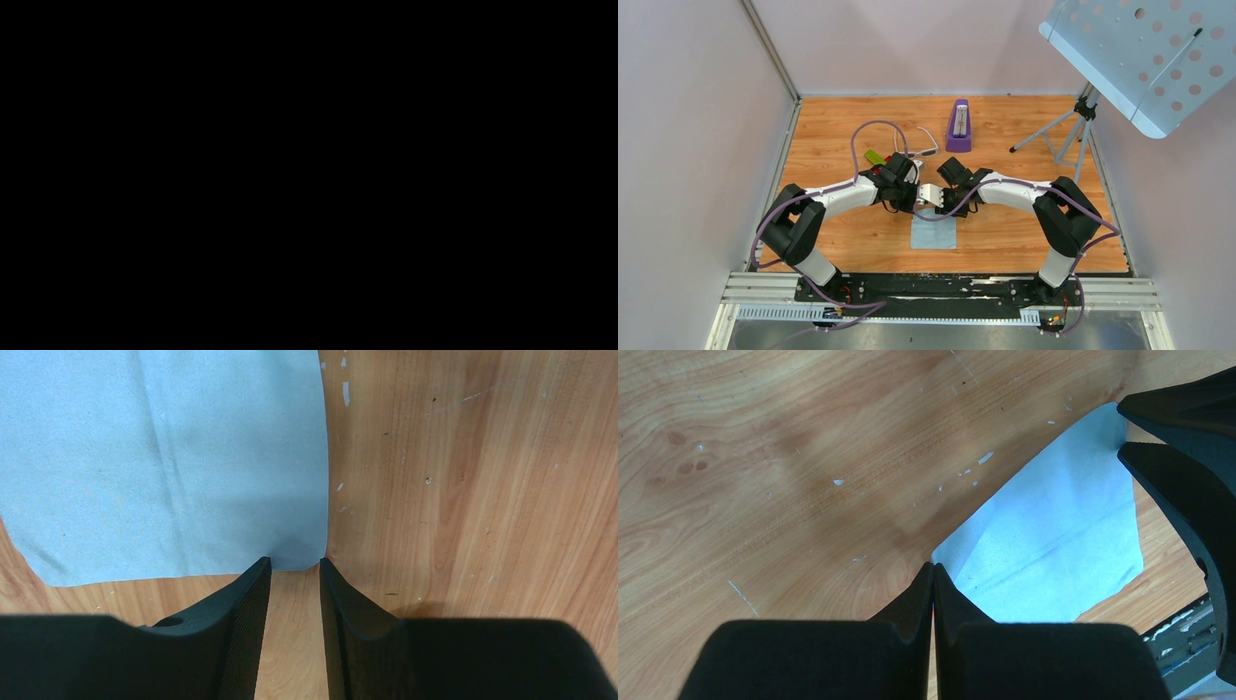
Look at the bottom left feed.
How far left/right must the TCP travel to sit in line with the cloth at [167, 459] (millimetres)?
50 mm to the left
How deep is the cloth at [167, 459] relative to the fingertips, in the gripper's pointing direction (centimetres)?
1.9 cm
